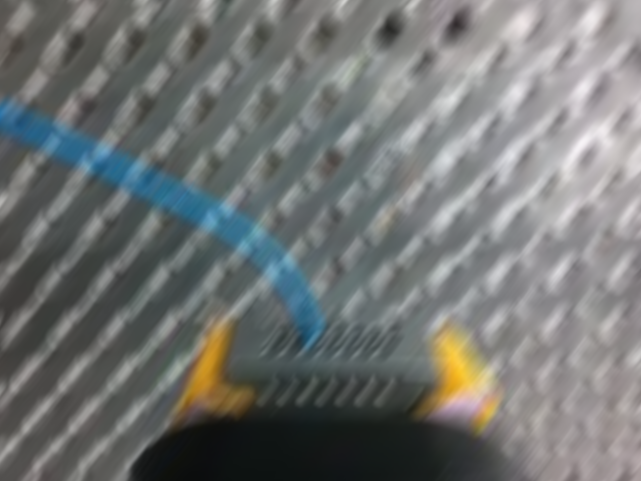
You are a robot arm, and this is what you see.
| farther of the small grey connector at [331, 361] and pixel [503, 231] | Pixel [503, 231]. |
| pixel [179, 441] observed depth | 9.2 cm. |
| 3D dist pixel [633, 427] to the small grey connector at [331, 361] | 16.0 cm. |
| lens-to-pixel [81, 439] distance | 24.6 cm. |
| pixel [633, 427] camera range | 22.5 cm. |
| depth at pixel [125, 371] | 23.5 cm. |
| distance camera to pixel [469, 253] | 20.5 cm. |
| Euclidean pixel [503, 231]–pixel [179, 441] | 14.1 cm. |
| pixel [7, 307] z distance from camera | 22.6 cm. |
